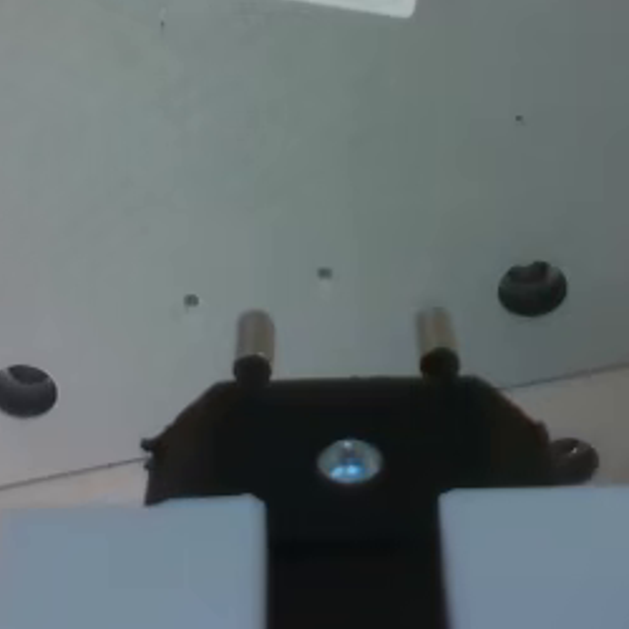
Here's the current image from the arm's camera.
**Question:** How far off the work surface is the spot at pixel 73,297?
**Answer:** 0.0 cm

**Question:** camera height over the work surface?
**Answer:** 33.1 cm

